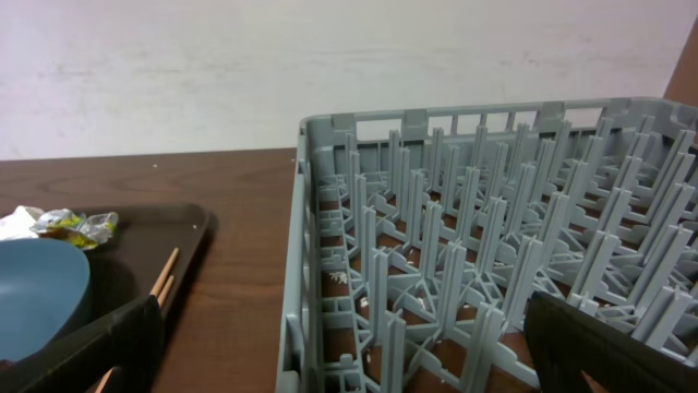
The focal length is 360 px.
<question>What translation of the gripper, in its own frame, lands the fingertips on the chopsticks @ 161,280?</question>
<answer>Left: 17.7 cm, then down: 14.3 cm, then forward: 19.9 cm.</answer>
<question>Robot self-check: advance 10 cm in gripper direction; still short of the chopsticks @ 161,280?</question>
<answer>Yes.</answer>
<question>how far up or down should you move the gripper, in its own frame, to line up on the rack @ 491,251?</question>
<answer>Down: 9.9 cm.</answer>
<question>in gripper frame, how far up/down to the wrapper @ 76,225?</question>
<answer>Down: 10.0 cm.</answer>
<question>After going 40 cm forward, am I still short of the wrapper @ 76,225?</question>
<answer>No.</answer>
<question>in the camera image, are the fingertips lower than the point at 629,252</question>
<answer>Yes.</answer>
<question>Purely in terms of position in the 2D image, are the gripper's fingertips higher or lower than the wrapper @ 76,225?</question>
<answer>Lower.</answer>
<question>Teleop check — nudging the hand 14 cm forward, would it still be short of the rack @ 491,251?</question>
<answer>Yes.</answer>
